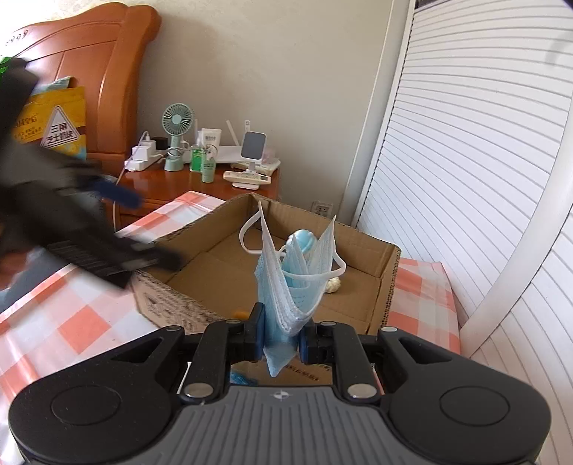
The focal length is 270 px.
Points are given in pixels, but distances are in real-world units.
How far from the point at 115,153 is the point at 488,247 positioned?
1004mm

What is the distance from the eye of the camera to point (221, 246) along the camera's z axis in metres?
0.405

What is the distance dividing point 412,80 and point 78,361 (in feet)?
3.217

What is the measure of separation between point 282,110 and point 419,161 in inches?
20.28

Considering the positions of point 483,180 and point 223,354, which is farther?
point 483,180

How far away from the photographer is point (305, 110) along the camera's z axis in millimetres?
920

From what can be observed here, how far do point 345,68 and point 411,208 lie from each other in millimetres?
551

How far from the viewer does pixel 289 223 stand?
1.437ft

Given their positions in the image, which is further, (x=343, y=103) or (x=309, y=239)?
(x=343, y=103)

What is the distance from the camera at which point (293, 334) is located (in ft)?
0.347

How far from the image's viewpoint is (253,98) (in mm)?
895

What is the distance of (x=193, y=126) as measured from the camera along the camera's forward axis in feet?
2.919

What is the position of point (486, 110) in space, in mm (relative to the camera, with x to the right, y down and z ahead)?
(374, -234, 382)

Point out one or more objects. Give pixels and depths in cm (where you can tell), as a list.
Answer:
- box (387,285)
- pink checked cloth (67,326): 24.1 cm
- wooden headboard (105,66): 64.1 cm

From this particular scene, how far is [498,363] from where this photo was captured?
25.7 centimetres

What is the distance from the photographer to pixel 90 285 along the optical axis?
302 mm

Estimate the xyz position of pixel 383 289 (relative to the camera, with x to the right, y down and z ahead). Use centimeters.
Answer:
(12.6, 7.2, 33.7)
